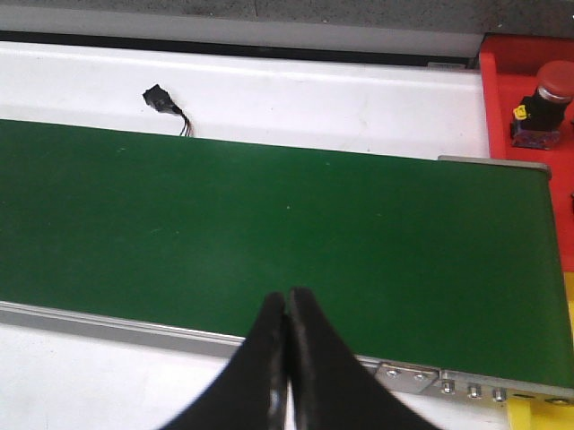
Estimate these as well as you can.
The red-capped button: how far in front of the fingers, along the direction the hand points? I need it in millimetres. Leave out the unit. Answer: 262
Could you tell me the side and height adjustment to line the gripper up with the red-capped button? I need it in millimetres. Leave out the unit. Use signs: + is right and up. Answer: (214, 46)
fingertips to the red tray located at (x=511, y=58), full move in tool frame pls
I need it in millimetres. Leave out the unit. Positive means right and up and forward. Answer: (223, 53, 357)
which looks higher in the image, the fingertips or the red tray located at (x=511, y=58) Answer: the red tray located at (x=511, y=58)
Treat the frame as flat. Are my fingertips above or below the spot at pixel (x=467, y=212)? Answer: below
